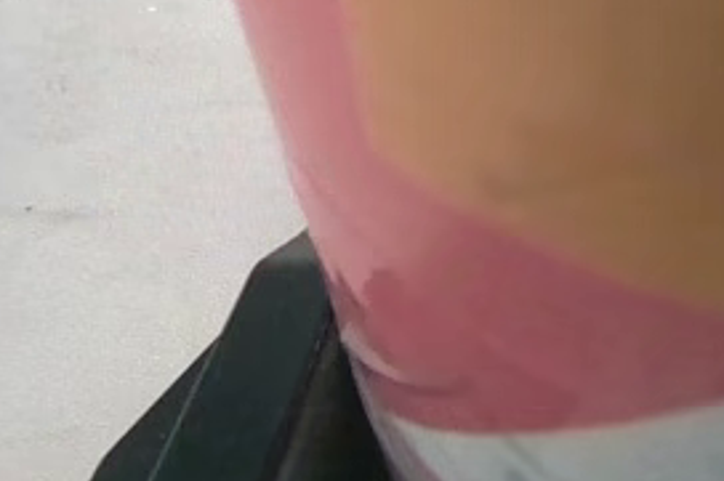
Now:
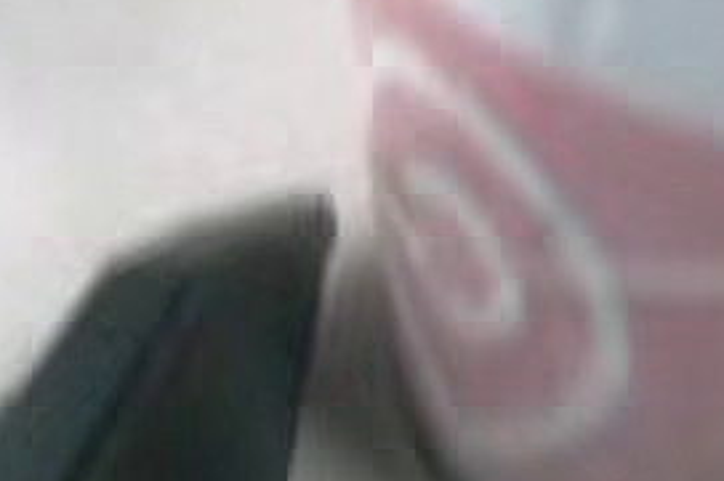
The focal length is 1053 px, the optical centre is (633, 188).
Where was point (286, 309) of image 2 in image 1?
on the gripper
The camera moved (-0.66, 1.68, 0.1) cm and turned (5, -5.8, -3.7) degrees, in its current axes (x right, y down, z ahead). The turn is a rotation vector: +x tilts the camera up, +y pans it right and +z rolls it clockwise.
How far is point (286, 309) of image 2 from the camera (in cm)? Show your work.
In image 1: it moves with the camera, so can't triangulate
Depth by eye: about 8.0 cm
